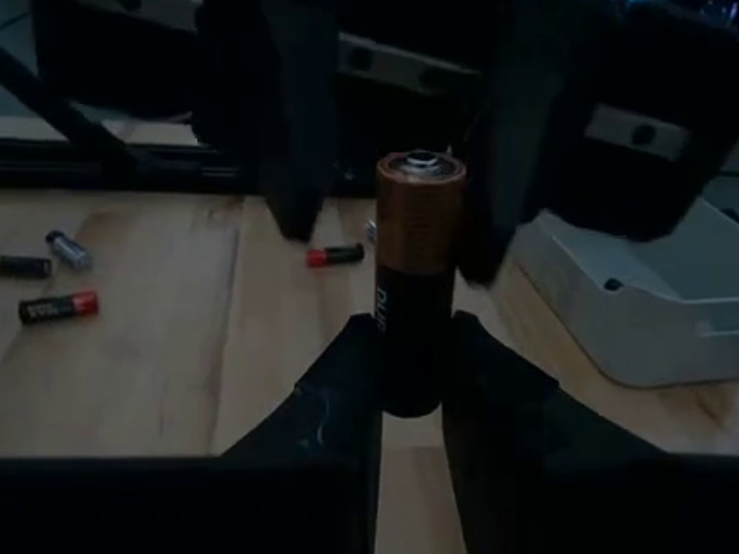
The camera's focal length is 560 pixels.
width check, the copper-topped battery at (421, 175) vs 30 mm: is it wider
no
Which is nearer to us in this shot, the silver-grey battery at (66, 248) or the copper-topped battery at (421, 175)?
The copper-topped battery is the nearer one.
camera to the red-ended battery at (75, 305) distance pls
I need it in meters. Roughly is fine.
The camera is 0.39 m from the red-ended battery at (75, 305).
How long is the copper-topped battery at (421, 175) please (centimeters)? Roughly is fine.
2 cm end to end.
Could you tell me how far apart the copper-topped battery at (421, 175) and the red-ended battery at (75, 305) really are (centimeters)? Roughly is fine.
36 cm
